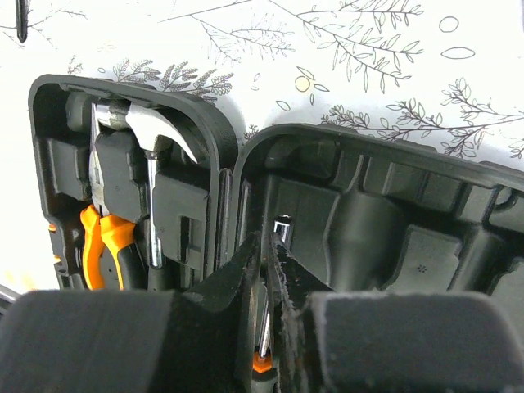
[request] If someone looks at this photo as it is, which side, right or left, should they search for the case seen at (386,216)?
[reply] right
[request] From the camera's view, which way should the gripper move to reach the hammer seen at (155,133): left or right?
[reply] left
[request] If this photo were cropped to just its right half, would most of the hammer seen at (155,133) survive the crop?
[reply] no
